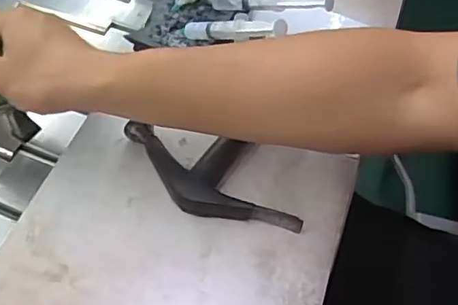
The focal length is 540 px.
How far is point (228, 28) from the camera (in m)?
0.478
